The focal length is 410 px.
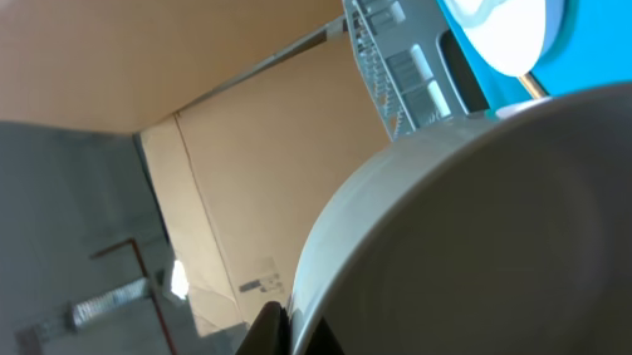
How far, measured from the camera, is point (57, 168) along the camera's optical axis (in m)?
2.204

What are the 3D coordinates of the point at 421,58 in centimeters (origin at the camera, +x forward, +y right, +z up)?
(53.0, 13.4, 15.3)

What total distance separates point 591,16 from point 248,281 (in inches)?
39.63

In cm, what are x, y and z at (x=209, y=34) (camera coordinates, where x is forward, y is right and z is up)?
(71.7, -19.2, 25.7)

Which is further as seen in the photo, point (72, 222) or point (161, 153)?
point (72, 222)

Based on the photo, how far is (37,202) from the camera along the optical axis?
2138mm

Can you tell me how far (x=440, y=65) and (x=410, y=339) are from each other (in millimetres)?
460

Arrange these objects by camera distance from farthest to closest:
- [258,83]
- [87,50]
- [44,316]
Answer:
1. [44,316]
2. [258,83]
3. [87,50]

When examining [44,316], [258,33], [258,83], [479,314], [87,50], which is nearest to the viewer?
[479,314]

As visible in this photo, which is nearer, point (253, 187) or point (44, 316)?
point (253, 187)

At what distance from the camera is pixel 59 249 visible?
2.150m

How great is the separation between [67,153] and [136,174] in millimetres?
394

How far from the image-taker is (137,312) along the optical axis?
2.259 metres

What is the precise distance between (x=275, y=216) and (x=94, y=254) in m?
1.615

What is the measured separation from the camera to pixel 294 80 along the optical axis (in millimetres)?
1096

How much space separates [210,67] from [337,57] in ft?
1.300

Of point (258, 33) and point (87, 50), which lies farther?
point (258, 33)

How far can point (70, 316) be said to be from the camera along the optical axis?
211.0 centimetres

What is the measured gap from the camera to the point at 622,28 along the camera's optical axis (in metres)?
0.243

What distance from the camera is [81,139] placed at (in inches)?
89.59

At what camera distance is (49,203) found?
7.098 feet

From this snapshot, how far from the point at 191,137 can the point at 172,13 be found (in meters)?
0.515

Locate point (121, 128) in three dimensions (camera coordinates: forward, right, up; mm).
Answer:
(900, -444, 112)
